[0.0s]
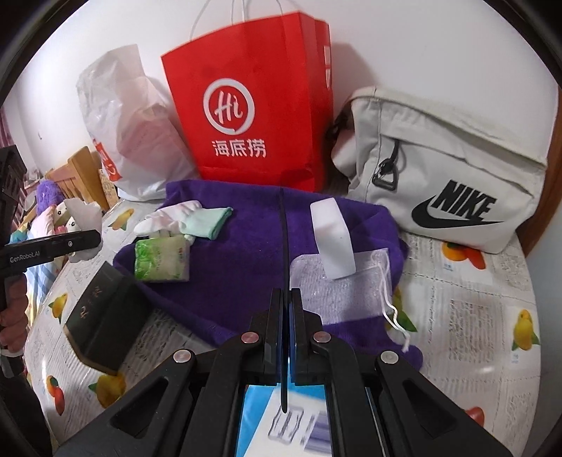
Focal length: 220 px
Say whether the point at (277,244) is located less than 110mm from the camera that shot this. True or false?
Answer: False.
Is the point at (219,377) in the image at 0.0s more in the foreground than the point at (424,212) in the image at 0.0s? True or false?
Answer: True.
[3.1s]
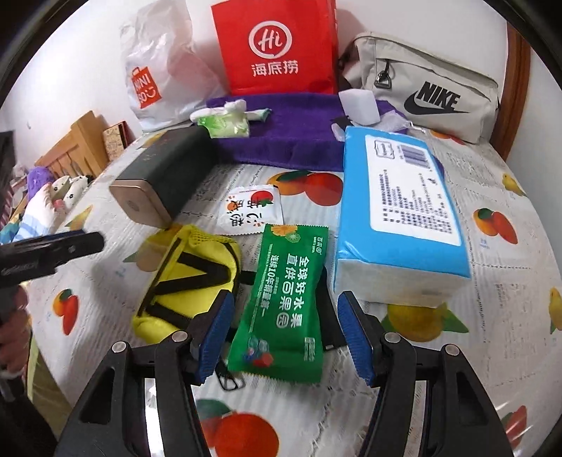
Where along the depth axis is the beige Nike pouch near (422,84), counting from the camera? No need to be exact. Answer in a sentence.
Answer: Along the camera's viewing axis, the beige Nike pouch near (422,84) is 258mm out.
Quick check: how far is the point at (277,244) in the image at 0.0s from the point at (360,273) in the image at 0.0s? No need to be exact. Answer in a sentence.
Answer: The 3D distance between the point at (277,244) in the image at 0.0s and the point at (360,273) in the image at 0.0s comes to 117mm.
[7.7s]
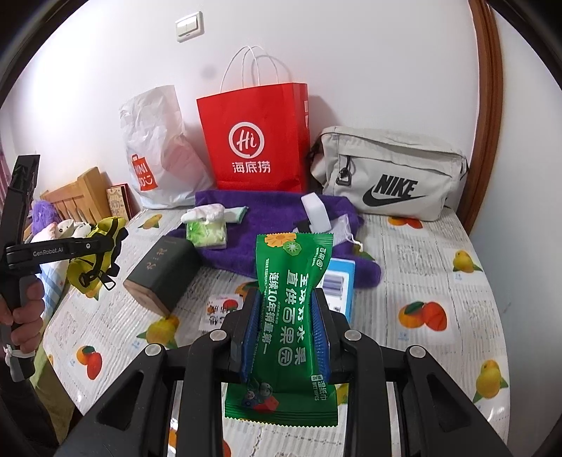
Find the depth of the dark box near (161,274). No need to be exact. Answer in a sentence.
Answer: In this image, the depth of the dark box near (161,274) is roughly 278mm.
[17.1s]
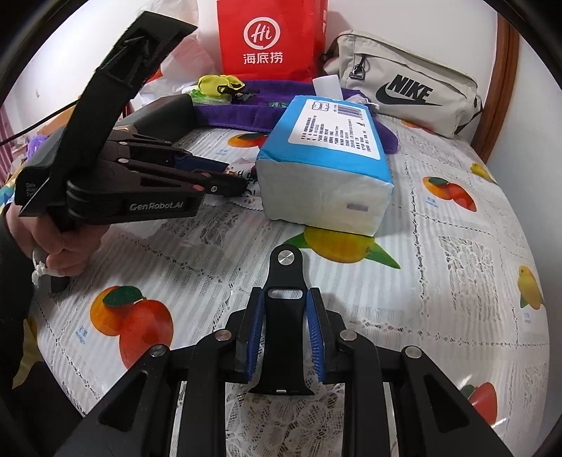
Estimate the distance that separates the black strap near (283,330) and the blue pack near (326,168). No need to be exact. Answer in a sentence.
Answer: Measured in 3D, the distance from the black strap near (283,330) to the blue pack near (326,168) is 95mm.
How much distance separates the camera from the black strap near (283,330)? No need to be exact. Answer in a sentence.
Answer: The camera's distance to the black strap near (283,330) comes out to 109mm.
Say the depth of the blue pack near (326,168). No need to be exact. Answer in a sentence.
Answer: The blue pack near (326,168) is at a depth of 122mm.
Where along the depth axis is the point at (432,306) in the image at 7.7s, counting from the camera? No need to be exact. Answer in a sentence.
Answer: The picture puts the point at (432,306) in the image at 7.7s at a depth of 265mm.
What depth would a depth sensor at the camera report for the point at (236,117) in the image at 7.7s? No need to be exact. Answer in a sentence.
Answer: Seen from the camera, the point at (236,117) in the image at 7.7s lies at a depth of 401mm.
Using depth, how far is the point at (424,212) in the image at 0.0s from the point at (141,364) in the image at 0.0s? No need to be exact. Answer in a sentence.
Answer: The estimated distance from the point at (141,364) in the image at 0.0s to the point at (424,212) in the image at 0.0s is 389mm.
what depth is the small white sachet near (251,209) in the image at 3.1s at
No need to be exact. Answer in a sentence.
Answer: The distance from the camera to the small white sachet near (251,209) in the image at 3.1s is 208mm.
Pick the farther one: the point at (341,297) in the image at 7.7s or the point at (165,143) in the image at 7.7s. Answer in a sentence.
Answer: Ranking the point at (341,297) in the image at 7.7s and the point at (165,143) in the image at 7.7s by depth, the farther comes out as the point at (165,143) in the image at 7.7s.
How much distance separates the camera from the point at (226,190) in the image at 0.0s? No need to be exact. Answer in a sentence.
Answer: The picture puts the point at (226,190) in the image at 0.0s at a depth of 329mm.
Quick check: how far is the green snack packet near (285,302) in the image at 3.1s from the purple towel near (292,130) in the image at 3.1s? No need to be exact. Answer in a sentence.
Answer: The distance from the green snack packet near (285,302) in the image at 3.1s to the purple towel near (292,130) in the image at 3.1s is 271mm.
